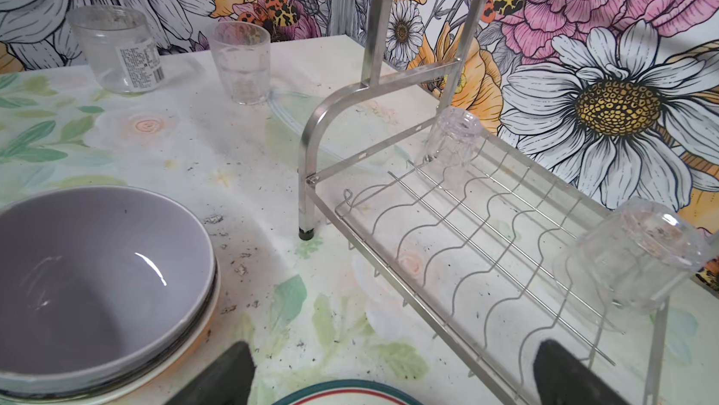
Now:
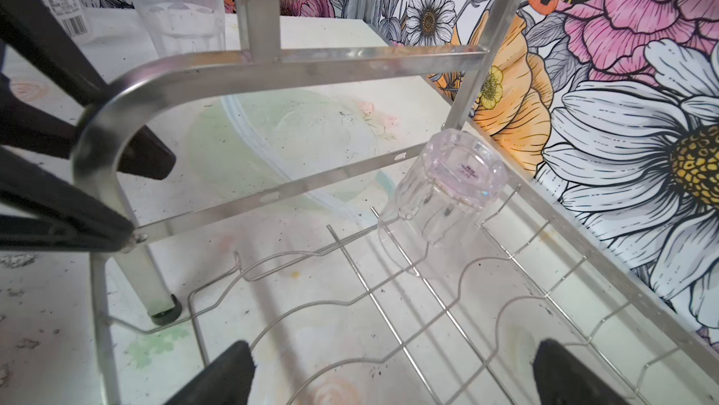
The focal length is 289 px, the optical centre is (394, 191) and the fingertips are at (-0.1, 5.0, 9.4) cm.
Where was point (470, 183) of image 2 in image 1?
[464, 132]
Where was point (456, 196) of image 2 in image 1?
[459, 139]
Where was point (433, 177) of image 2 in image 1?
[445, 131]
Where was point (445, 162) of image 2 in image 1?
[450, 122]
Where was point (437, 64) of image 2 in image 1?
[441, 72]
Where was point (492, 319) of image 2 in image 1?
[485, 204]
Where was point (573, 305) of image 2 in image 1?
[526, 198]
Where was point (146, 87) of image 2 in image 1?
[326, 114]
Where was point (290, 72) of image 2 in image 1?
[384, 89]
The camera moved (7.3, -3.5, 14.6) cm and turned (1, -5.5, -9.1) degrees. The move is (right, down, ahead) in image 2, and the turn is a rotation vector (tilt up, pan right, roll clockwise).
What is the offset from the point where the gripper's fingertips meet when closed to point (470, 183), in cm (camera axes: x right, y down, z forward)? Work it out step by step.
Match in image 1: (464, 132)
Lens distortion: small, but non-square pixels can throw off triangulation
Depth ≈ 15.6 cm
Right of the camera = (x - centre x) · depth / focal length = (470 - 394) · 15.6 / 289 = 4.1 cm
Down from the camera = (y - centre y) · depth / focal length = (183 - 191) · 15.6 / 289 = -0.4 cm
Offset = (right, down, depth) - fingertips = (4.1, -0.4, 15.6) - (-0.1, 5.0, 9.4) = (4.2, -5.4, 6.2) cm
Between the fingers? no
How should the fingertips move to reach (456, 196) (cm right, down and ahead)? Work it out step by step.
Match in image 1: (459, 139)
Lens distortion: small
Without the rotation = (459, 139) rotated by (-1, 5.5, 9.1) degrees = (496, 156)
Parallax in x = 496 - 456 = 40 px
Pixels from centre = 496 - 394 = 102 px
Depth = (focal length · move right - pixels from centre · move ahead) / parallax = (289 · 7.3 - 102 · 14.6) / 40 = (2109.7 - 1489.2) / 40 = 620.5 / 40 = 15.5 cm
Right of the camera = (x - centre x) · depth / focal length = (456 - 394) · 15.5 / 289 = 3.3 cm
Down from the camera = (y - centre y) · depth / focal length = (196 - 191) · 15.5 / 289 = 0.3 cm
Offset = (right, down, depth) - fingertips = (3.3, 0.3, 15.5) - (-0.1, 5.0, 9.4) = (3.4, -4.7, 6.1) cm
Between the fingers? no
